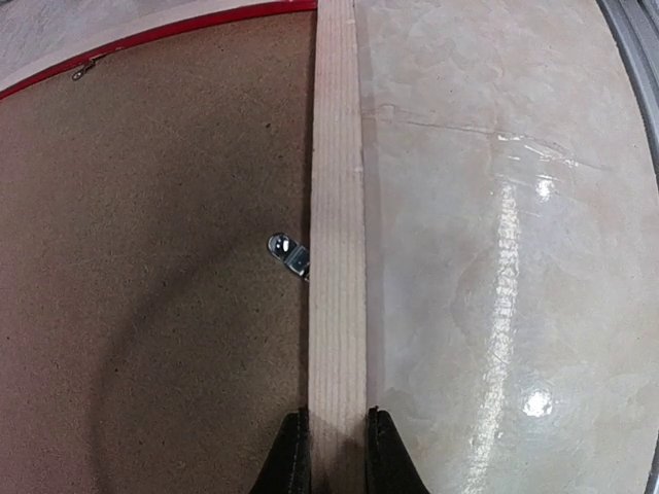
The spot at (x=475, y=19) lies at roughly fifteen centimetres from the camera.
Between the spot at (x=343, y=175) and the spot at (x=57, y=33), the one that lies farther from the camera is the spot at (x=57, y=33).
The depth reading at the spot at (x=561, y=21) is fifteen centimetres.
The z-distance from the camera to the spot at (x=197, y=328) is twelve centimetres.
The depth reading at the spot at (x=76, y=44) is seventeen centimetres.
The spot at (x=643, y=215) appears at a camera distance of eleven centimetres.
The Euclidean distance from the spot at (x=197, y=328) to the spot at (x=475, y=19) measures nineteen centimetres.
